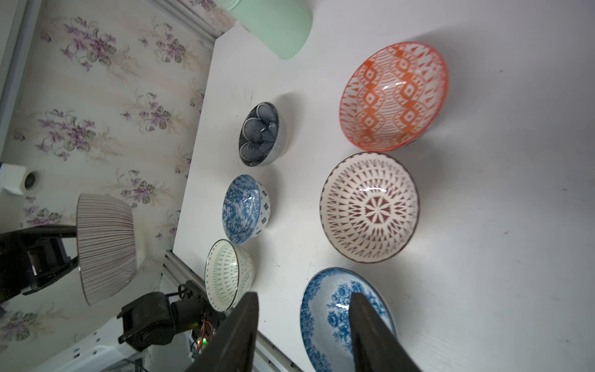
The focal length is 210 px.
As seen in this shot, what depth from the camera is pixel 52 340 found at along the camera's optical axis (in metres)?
0.540

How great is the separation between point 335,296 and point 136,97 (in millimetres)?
741

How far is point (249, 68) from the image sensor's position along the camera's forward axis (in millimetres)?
536

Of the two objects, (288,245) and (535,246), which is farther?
(288,245)

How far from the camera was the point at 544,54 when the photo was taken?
0.643ft

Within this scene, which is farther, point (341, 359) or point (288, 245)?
point (288, 245)

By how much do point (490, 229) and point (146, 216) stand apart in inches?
32.43

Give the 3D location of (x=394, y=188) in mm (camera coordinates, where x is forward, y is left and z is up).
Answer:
(245, -113, -4)

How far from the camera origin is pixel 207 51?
0.742m

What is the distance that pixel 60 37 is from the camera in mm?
504

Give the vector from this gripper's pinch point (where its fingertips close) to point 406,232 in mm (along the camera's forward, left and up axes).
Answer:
(117, -110, 6)

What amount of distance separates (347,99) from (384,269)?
0.673 ft

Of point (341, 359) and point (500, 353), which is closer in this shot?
point (500, 353)

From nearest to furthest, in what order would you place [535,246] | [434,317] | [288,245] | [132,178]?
[535,246] → [434,317] → [288,245] → [132,178]

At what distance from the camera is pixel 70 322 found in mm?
560

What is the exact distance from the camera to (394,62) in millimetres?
249

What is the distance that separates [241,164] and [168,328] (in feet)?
1.128

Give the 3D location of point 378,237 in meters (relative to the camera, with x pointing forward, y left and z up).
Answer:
(0.248, -0.096, -0.058)

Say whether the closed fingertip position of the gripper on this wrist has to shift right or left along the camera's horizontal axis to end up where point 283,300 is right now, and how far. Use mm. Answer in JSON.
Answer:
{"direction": "left", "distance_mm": 25}

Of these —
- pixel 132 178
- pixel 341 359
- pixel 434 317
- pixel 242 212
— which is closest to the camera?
pixel 434 317

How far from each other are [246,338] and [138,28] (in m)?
0.840

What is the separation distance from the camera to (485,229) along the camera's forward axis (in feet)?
0.667

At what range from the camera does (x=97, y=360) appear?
1.177 ft

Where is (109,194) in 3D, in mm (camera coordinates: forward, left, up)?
(603, 548, -26)

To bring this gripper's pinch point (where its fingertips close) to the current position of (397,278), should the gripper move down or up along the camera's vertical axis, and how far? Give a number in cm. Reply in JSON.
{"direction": "down", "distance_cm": 5.2}

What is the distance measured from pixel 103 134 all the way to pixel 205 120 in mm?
267

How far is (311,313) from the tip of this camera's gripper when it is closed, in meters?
0.198
